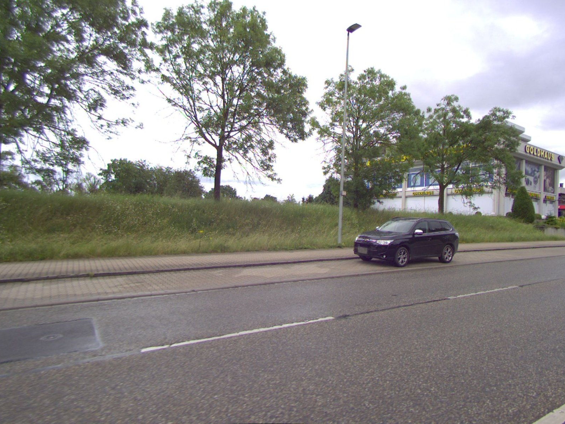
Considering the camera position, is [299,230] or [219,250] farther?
[299,230]

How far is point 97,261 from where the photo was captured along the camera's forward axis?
10191 millimetres

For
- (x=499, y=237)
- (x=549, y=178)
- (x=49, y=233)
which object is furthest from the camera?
(x=549, y=178)

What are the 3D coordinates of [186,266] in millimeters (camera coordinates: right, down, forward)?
(-2822, 1550, 10136)

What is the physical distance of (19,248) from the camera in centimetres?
1049

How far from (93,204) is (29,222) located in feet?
9.13

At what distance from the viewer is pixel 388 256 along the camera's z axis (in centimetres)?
1198

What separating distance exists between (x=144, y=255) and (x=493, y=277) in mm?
10718

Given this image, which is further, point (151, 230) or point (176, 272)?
point (151, 230)

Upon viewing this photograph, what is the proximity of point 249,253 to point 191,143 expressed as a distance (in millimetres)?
10920

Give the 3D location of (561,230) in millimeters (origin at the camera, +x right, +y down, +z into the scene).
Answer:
(29115, 1869, 37296)

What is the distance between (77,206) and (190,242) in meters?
5.96

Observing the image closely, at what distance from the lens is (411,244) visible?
12.6m

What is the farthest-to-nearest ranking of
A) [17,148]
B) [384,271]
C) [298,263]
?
[17,148]
[298,263]
[384,271]

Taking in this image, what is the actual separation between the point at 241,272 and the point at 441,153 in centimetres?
2728

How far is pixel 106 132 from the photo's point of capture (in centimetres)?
1488

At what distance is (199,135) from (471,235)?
19.1 metres

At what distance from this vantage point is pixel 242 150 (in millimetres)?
16932

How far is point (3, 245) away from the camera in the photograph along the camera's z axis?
10454mm

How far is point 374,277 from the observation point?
31.8 ft

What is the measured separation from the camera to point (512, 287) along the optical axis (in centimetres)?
824

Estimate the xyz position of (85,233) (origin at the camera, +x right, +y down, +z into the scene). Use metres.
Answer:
(-7.92, 0.83, 13.68)

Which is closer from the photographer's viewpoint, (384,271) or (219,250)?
(384,271)
